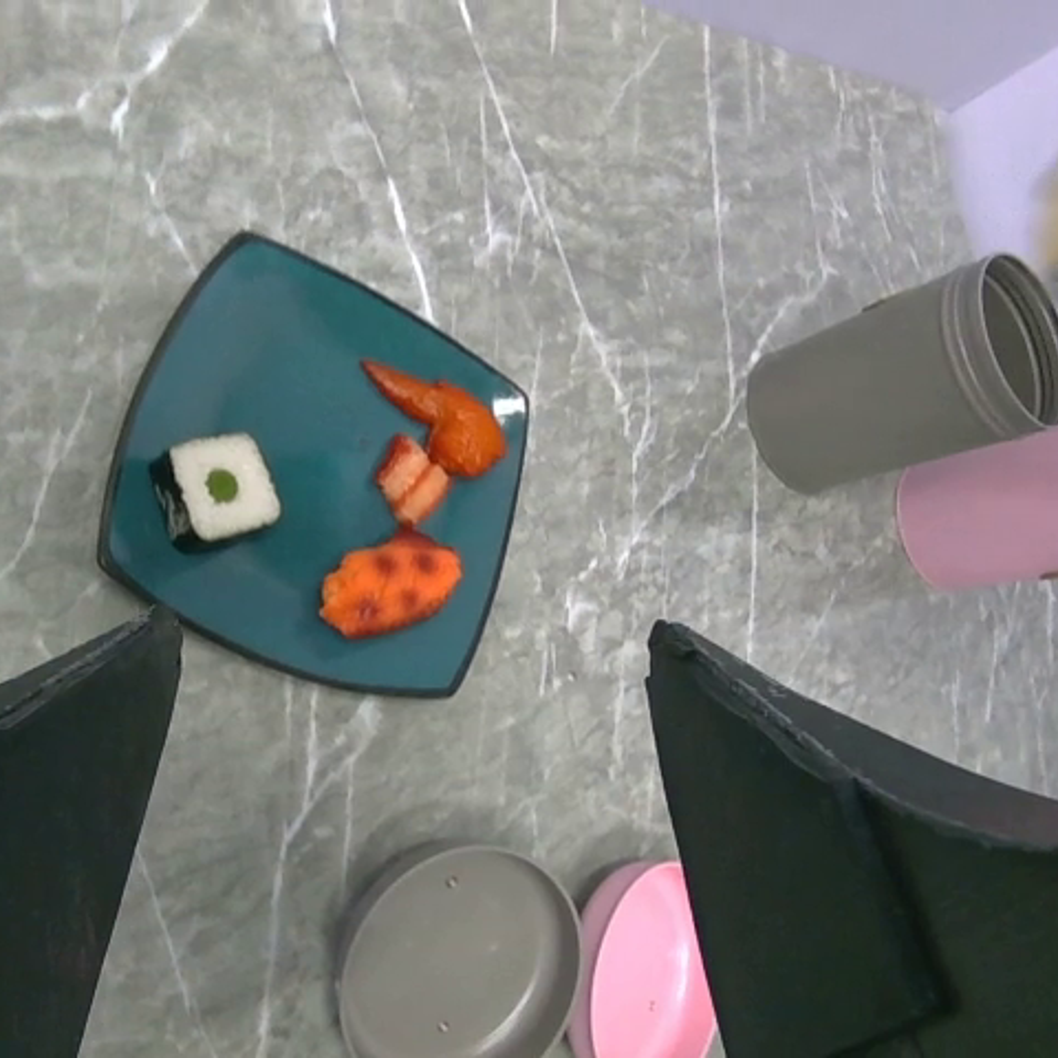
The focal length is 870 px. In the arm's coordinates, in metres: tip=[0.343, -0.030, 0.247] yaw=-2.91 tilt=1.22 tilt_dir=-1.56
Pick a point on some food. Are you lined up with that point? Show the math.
Food: at (214, 490)
Spot straight below the gripper: (131, 717)
Gap right in the picture: about 0.016 m
Gap up in the picture: about 0.088 m
Picture right, in the arm's axes = (cos(yaw), sin(yaw)) = (cos(-2.91), sin(-2.91)) = (-0.973, -0.230)
Picture up, in the arm's axes = (-sin(yaw), cos(yaw)) = (0.230, -0.973)
Move = gap right * picture right + gap up * picture up = 0.016 * (-0.973, -0.230) + 0.088 * (0.230, -0.973) = (0.005, -0.089) m
New position = tip + move = (0.343, -0.030) + (0.005, -0.089) = (0.348, -0.119) m
Length of the move = sqrt(0.005^2 + (-0.089)^2) = 0.089 m
Lined up (within 0.02 m)? 0.089 >= 0.02, so no
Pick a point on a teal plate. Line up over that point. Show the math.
Teal plate: at (258, 353)
Spot straight below the gripper: (131, 717)
Gap right in the picture: about 0.034 m
Gap up in the picture: about 0.161 m
Picture right, in the arm's axes = (cos(yaw), sin(yaw)) = (cos(-2.91), sin(-2.91)) = (-0.973, -0.230)
Picture up, in the arm's axes = (-sin(yaw), cos(yaw)) = (0.230, -0.973)
Move = gap right * picture right + gap up * picture up = 0.034 * (-0.973, -0.230) + 0.161 * (0.230, -0.973) = (0.004, -0.164) m
New position = tip + move = (0.343, -0.030) + (0.004, -0.164) = (0.347, -0.194) m
Length of the move = sqrt(0.004^2 + (-0.164)^2) = 0.164 m
Lined up before moving (within 0.02 m)? 0.164 >= 0.02, so no
